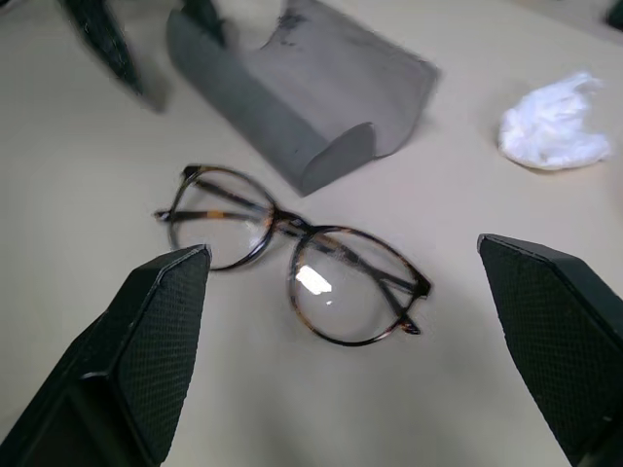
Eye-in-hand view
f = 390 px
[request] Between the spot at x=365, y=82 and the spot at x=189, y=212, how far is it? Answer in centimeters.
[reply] approx. 17.2 centimeters
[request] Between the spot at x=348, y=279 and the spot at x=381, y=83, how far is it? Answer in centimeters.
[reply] approx. 17.0 centimeters
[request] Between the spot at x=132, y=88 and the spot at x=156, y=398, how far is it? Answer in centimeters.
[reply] approx. 21.0 centimeters
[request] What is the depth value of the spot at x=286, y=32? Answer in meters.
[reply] approx. 0.327 meters
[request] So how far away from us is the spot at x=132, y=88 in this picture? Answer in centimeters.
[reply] approx. 22.4 centimeters
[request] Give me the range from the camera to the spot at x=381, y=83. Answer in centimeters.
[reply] approx. 28.2 centimeters
